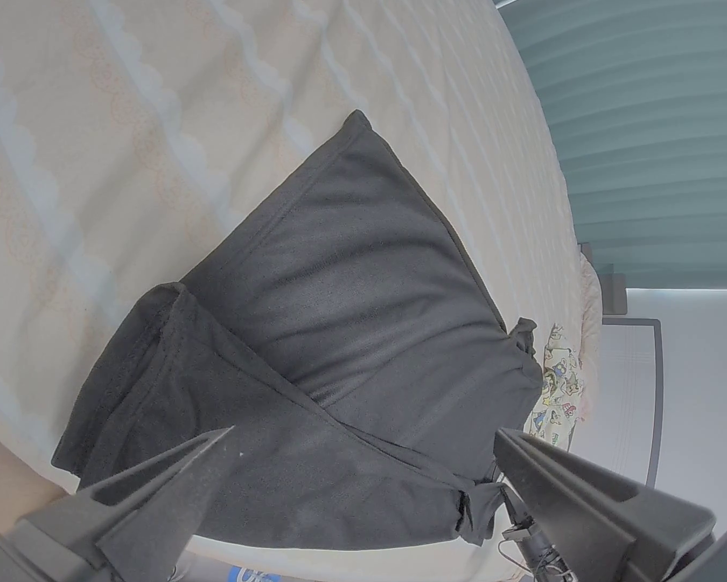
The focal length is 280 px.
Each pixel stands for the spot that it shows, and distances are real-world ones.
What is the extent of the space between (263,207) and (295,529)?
21.4cm

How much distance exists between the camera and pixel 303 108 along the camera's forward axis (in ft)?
0.591

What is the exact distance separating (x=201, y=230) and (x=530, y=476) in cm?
17.5

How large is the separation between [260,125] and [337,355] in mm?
160

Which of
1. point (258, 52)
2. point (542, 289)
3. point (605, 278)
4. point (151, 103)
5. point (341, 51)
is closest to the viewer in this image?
point (151, 103)

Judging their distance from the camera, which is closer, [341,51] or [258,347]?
[258,347]

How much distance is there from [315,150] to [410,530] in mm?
376

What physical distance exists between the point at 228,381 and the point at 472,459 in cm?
35.4

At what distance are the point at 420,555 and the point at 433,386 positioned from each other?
9.68 inches

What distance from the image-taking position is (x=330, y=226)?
0.611 feet

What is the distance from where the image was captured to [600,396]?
1127 mm

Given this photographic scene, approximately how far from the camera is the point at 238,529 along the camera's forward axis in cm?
12.5

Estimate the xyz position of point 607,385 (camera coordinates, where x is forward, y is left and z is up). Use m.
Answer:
(1.140, -1.303, -0.490)

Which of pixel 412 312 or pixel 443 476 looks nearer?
pixel 412 312

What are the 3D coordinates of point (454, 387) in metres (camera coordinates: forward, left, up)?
(0.292, -0.101, -0.107)

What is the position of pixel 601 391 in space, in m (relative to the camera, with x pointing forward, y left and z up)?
(1.140, -1.258, -0.520)

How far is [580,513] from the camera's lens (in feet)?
0.135

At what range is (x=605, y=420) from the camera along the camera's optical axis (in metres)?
1.044

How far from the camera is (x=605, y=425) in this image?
1028mm

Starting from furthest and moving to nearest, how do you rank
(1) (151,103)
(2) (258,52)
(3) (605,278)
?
(3) (605,278)
(2) (258,52)
(1) (151,103)

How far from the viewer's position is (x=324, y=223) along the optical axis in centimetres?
18.3

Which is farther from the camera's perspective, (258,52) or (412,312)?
(412,312)

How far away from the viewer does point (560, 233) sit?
2.779ft
